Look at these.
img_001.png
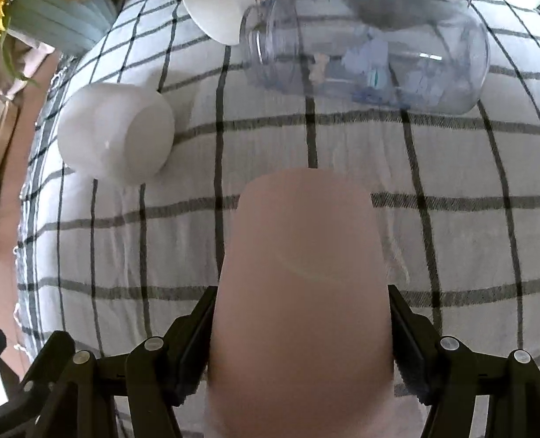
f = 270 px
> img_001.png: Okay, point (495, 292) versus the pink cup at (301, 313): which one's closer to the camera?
the pink cup at (301, 313)
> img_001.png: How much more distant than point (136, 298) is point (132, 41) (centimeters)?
roughly 6.6 cm
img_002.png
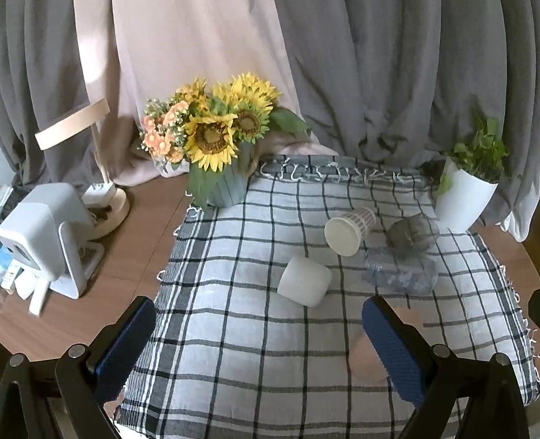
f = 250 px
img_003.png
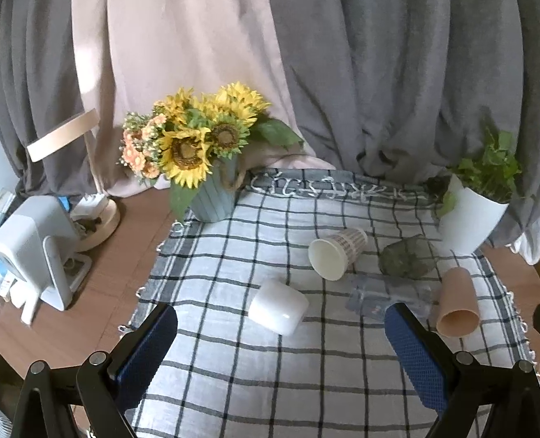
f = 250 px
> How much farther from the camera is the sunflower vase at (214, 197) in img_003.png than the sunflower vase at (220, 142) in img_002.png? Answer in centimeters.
11.5 cm
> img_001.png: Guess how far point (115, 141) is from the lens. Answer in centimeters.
roughly 12.7 cm
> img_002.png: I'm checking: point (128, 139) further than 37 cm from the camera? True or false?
true
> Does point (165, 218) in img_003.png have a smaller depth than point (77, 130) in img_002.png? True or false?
false
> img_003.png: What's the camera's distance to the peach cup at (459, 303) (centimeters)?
roughly 27.7 cm
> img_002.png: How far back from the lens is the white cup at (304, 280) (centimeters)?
roughly 34.1 cm
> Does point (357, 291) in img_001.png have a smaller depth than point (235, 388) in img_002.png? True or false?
true
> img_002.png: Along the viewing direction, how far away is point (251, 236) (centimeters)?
roughly 49.0 cm
